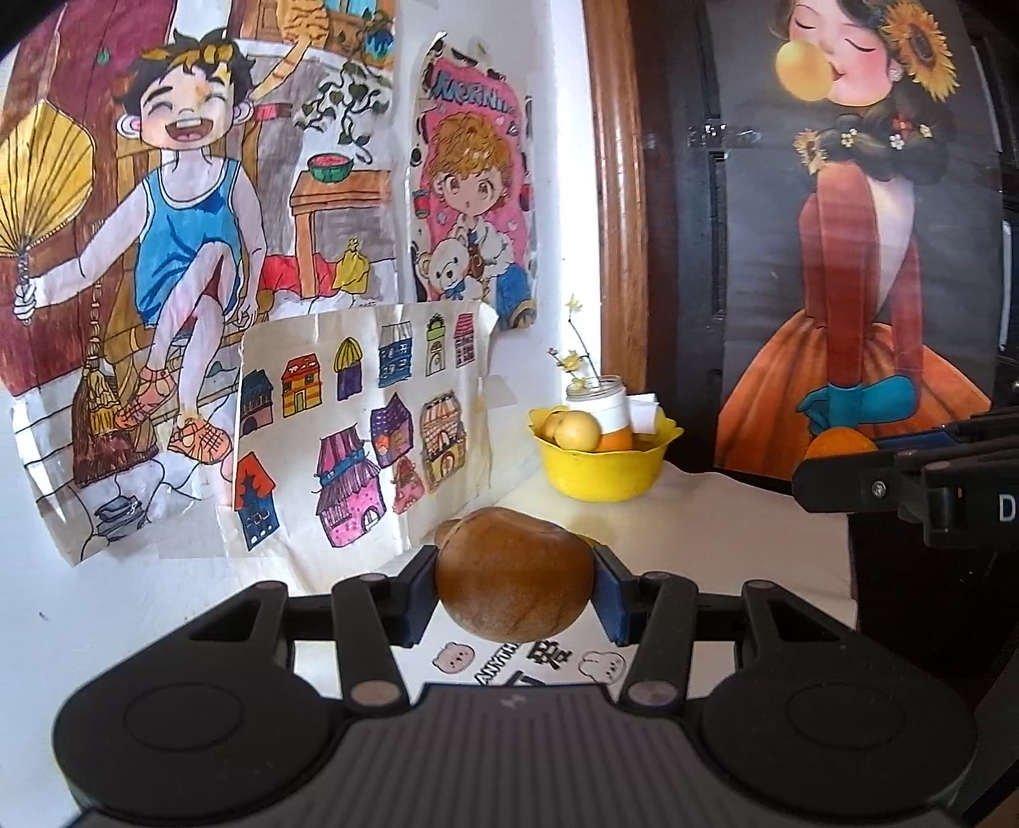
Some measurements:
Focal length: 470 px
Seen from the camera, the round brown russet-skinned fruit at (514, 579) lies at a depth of 124 mm.
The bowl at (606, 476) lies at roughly 606 mm from the camera.
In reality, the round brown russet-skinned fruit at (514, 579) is 45 mm wide.
